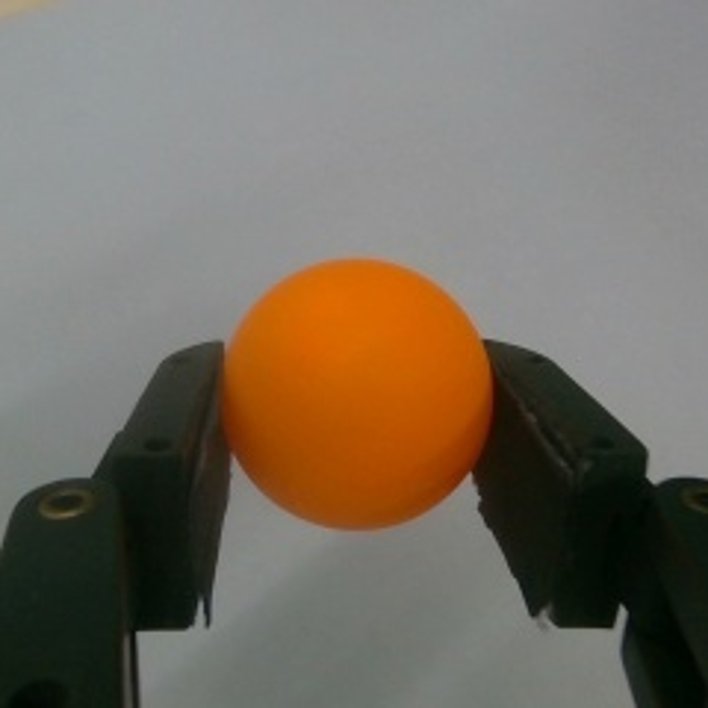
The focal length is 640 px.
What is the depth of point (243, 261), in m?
0.238
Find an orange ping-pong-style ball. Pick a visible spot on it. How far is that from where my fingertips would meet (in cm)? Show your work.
Where the fingertips would meet: at (344, 396), depth ≈ 11.4 cm
Orange ping-pong-style ball: at (355, 405), depth ≈ 7.0 cm
Forward = object depth - fingertip depth = 7.0 - 11.4 = -4.4 cm
Right of the fingertips ≈ -0.2 cm
Down from the fingertips ≈ -0.2 cm
Total distance = √(forward² + right² + down²) = √((-4.4)² + (-0.2)² + (-0.2)²) = 4.4 cm
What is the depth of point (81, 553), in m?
0.061
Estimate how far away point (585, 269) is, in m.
0.249
